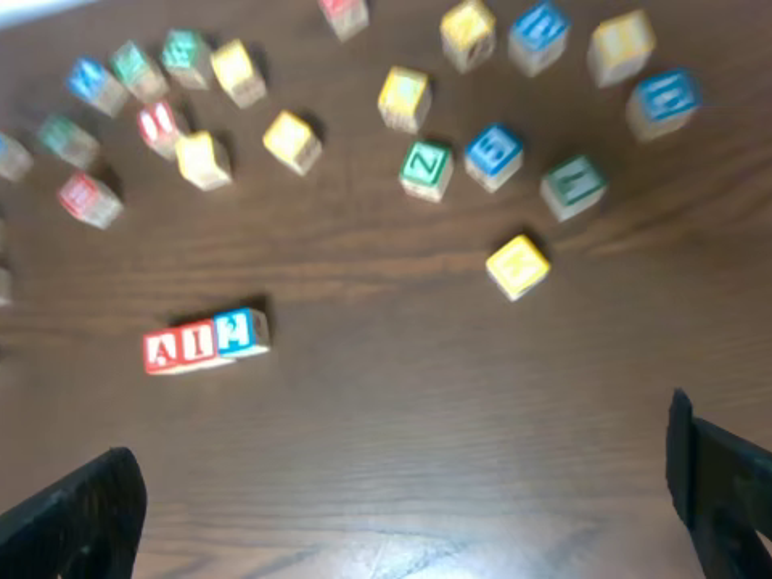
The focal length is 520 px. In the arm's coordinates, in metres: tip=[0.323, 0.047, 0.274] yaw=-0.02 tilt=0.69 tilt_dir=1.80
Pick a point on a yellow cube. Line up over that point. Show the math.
Yellow cube: at (242, 82)
Where the gripper would land: (474, 430)
Offset right in the picture ≈ -0.180 m
Offset up in the picture ≈ 0.279 m
Picture right, in the arm's axes = (cos(yaw), sin(yaw)) = (cos(-0.02), sin(-0.02)) = (1.000, -0.020)
Picture up, in the arm's axes = (-sin(yaw), cos(yaw)) = (0.020, 1.000)
Move = offset right × picture right + offset up × picture up = -0.180 × (1.000, -0.020) + 0.279 × (0.020, 1.000) = (-0.174, 0.283) m
Goal = tip + move = (0.323, 0.047) + (-0.174, 0.283) = (0.149, 0.330) m
Distance to move = √((-0.174)² + 0.283²) = 0.332 m
Lined up to begin with (within 0.02 m)? 0.332 ≥ 0.02, so no
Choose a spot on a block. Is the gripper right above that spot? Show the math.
Block: at (517, 264)
Where the gripper would land: (474, 430)
Offset right in the picture ≈ 0.035 m
Offset up in the picture ≈ 0.110 m
Picture right, in the arm's axes = (cos(yaw), sin(yaw)) = (cos(-0.02), sin(-0.02)) = (1.000, -0.020)
Picture up, in the arm's axes = (-sin(yaw), cos(yaw)) = (0.020, 1.000)
Move = offset right × picture right + offset up × picture up = 0.035 × (1.000, -0.020) + 0.110 × (0.020, 1.000) = (0.037, 0.109) m
Goal = tip + move = (0.323, 0.047) + (0.037, 0.109) = (0.360, 0.156) m
Distance to move = √(0.037² + 0.109²) = 0.115 m
Lined up (within 0.02 m)? 0.115 ≥ 0.02, so no
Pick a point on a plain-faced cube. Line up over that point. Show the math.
Plain-faced cube: at (624, 37)
Where the gripper would land: (474, 430)
Offset right in the picture ≈ 0.118 m
Offset up in the picture ≈ 0.270 m
Picture right, in the arm's axes = (cos(yaw), sin(yaw)) = (cos(-0.02), sin(-0.02)) = (1.000, -0.020)
Picture up, in the arm's axes = (-sin(yaw), cos(yaw)) = (0.020, 1.000)
Move = offset right × picture right + offset up × picture up = 0.118 × (1.000, -0.020) + 0.270 × (0.020, 1.000) = (0.123, 0.268) m
Goal = tip + move = (0.323, 0.047) + (0.123, 0.268) = (0.446, 0.315) m
Distance to move = √(0.123² + 0.268²) = 0.295 m
Lined up to begin with (within 0.02 m)? 0.295 ≥ 0.02, so no
